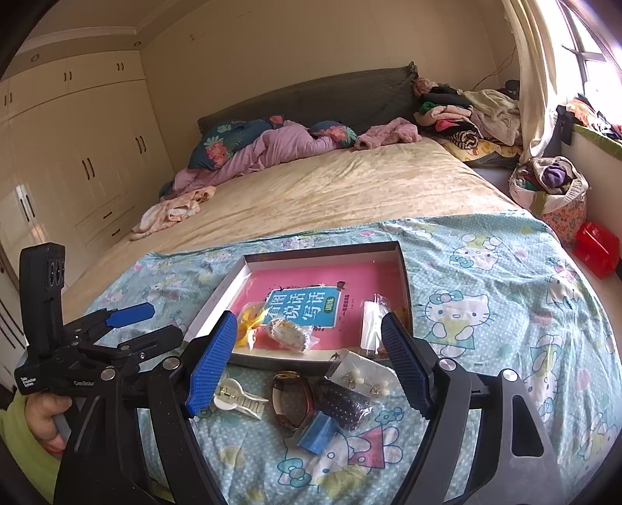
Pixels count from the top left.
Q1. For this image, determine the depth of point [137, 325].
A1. 413 millimetres

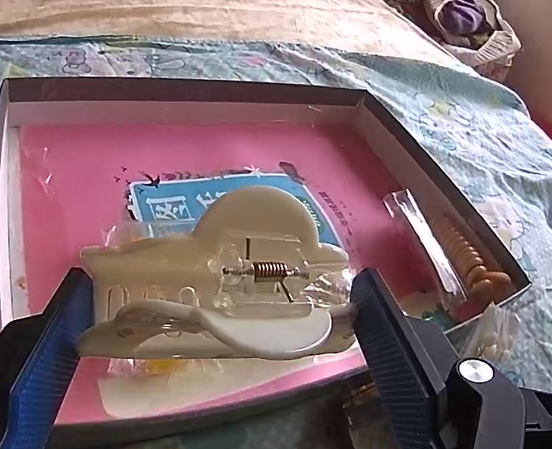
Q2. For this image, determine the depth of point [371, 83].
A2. 506 millimetres

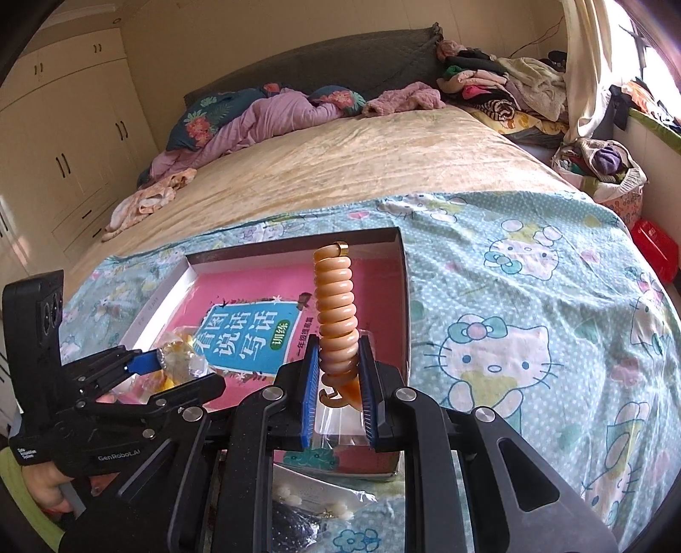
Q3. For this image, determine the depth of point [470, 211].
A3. 320 millimetres

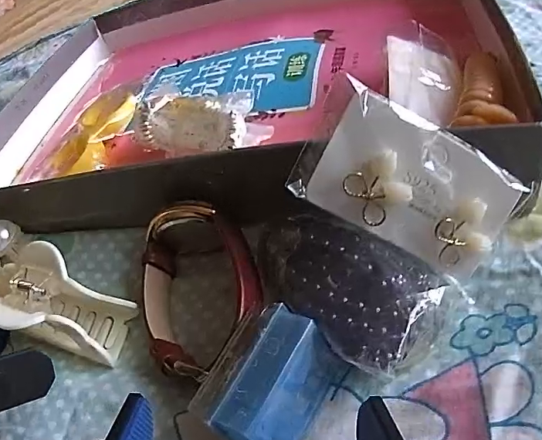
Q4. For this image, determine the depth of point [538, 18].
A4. 255 millimetres

